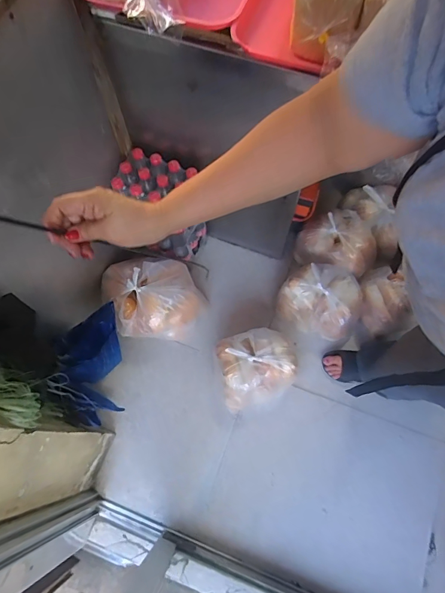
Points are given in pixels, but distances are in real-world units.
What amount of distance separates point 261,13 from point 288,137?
0.396 m

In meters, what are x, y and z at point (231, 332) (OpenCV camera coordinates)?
(0.030, 0.116, 1.184)

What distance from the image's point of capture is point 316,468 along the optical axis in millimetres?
1076

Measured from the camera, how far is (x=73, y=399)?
2.717 feet

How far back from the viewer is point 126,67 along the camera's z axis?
80.1 cm

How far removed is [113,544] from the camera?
3.149ft

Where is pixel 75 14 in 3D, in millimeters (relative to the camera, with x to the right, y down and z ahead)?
(-259, -497, 651)

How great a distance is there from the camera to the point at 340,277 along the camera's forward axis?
3.440 feet

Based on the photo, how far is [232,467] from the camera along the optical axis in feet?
3.505

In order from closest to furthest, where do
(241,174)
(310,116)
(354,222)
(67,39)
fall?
(310,116)
(241,174)
(67,39)
(354,222)

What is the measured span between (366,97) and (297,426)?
3.240 feet

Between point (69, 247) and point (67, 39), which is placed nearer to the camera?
point (69, 247)

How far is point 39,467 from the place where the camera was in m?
0.703

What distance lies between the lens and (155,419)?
3.531 ft

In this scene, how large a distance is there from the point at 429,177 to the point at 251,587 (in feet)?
3.376

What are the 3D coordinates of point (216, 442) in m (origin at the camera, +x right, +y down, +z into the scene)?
(-0.017, 0.429, 1.090)

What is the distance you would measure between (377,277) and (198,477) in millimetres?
765

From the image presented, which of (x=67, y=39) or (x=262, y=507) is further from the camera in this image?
(x=262, y=507)

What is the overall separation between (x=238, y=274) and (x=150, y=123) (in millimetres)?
517

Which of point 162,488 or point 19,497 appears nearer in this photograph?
point 19,497

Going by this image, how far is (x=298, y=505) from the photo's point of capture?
103.1 cm

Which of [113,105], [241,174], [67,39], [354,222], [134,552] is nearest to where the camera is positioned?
[241,174]

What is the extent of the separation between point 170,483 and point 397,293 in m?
0.822
